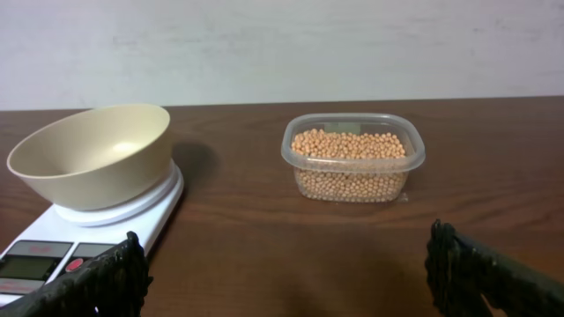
In image coordinates, must the scale near (83, 232) move up or down to reach the bowl near (92, 159)? -> up
The bowl near (92, 159) left of the hand? (yes/no) -> Yes.
The gripper should back off from the scale near (83, 232); which way should it move sideways? -> right
